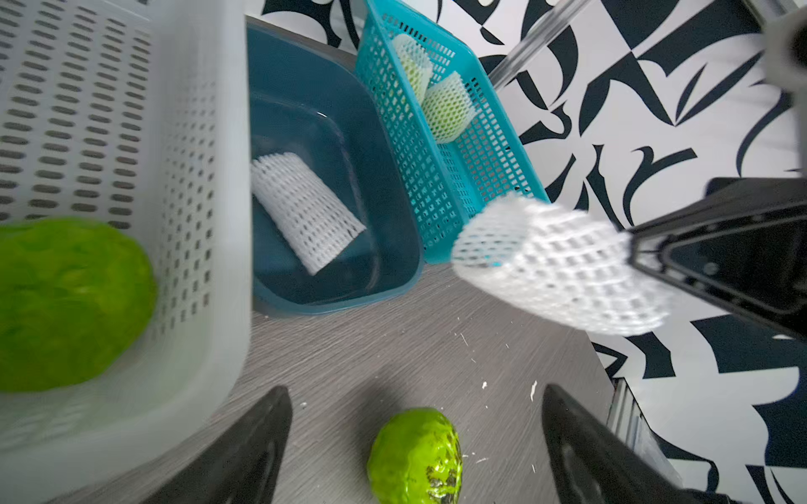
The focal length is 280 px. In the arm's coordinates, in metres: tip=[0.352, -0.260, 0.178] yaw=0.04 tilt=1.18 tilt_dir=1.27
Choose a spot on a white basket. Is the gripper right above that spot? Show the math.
White basket: at (124, 123)
Where the gripper would land: (268, 425)
Gap right in the image ~ -0.153 m
Gap up in the image ~ 0.175 m
Image right, in the arm's axes = (cos(yaw), sin(yaw)) = (cos(0.04), sin(0.04)) = (0.999, 0.040)
Image up, in the arm's axes = (-sin(yaw), cos(yaw)) = (-0.040, 0.999)
Move = gap right * image right + gap up * image up = -0.153 * (0.999, 0.040) + 0.175 * (-0.040, 0.999) = (-0.160, 0.169) m
New position = tip + move = (0.352, -0.260) + (-0.160, 0.169) = (0.192, -0.091) m
Distance to move = sqrt((-0.160)**2 + 0.169**2) = 0.233 m
Lined up (within 0.02 m)? 0.233 >= 0.02, so no
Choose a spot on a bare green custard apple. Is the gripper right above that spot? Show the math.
Bare green custard apple: at (77, 279)
Where the gripper would land: (268, 425)
Gap right in the image ~ -0.109 m
Gap up in the image ~ 0.042 m
Image right, in the arm's axes = (cos(yaw), sin(yaw)) = (cos(0.04), sin(0.04)) = (0.999, 0.040)
Image up, in the arm's axes = (-sin(yaw), cos(yaw)) = (-0.040, 0.999)
Move = gap right * image right + gap up * image up = -0.109 * (0.999, 0.040) + 0.042 * (-0.040, 0.999) = (-0.111, 0.038) m
New position = tip + move = (0.352, -0.260) + (-0.111, 0.038) = (0.241, -0.222) m
Distance to move = sqrt((-0.111)**2 + 0.038**2) = 0.117 m
Lined up (within 0.02 m)? 0.117 >= 0.02, so no
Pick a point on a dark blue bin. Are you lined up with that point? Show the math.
Dark blue bin: at (312, 109)
Where the gripper would land: (268, 425)
Gap right in the image ~ -0.036 m (as if seen from straight overhead; perspective puts the point's pixel right of the landing spot)
Gap up in the image ~ 0.293 m
Image right, in the arm's axes = (cos(yaw), sin(yaw)) = (cos(0.04), sin(0.04)) = (0.999, 0.040)
Image up, in the arm's axes = (-sin(yaw), cos(yaw)) = (-0.040, 0.999)
Move = gap right * image right + gap up * image up = -0.036 * (0.999, 0.040) + 0.293 * (-0.040, 0.999) = (-0.048, 0.291) m
New position = tip + move = (0.352, -0.260) + (-0.048, 0.291) = (0.304, 0.031) m
Distance to move = sqrt((-0.048)**2 + 0.291**2) = 0.295 m
Lined up (within 0.02 m)? 0.295 >= 0.02, so no
